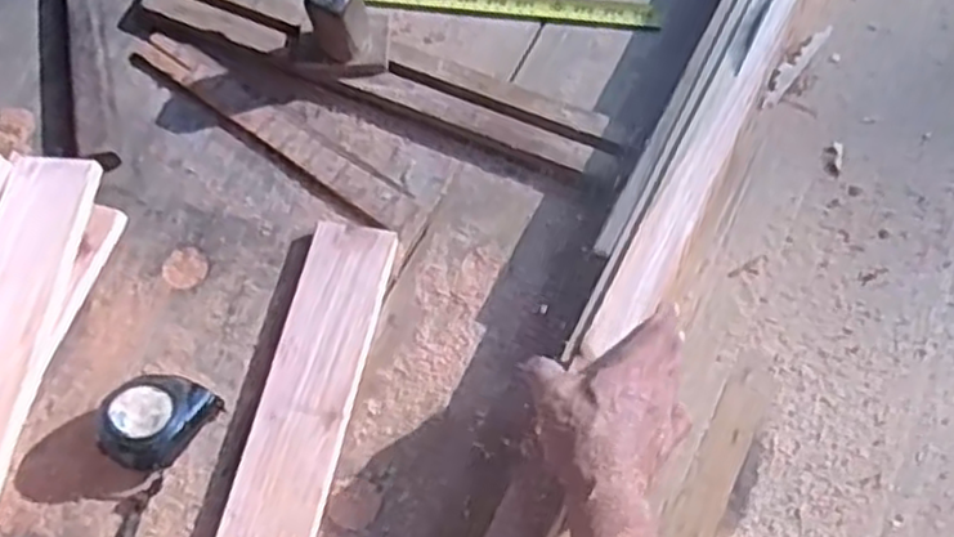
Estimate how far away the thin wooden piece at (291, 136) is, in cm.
71.8
